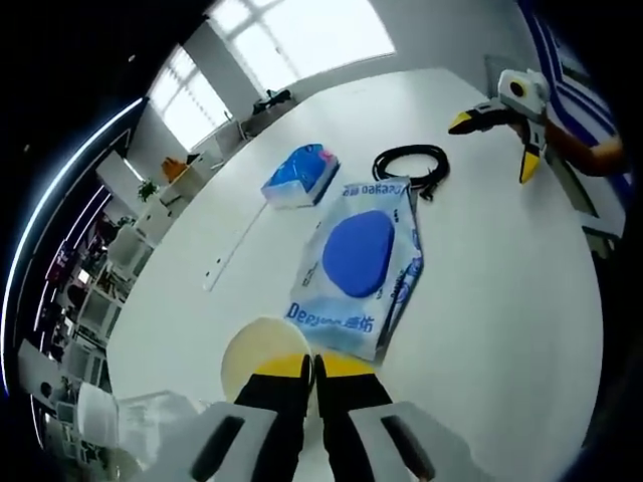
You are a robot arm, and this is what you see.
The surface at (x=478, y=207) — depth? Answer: 213 mm.
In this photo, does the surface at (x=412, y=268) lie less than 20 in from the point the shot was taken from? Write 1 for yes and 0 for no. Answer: 1
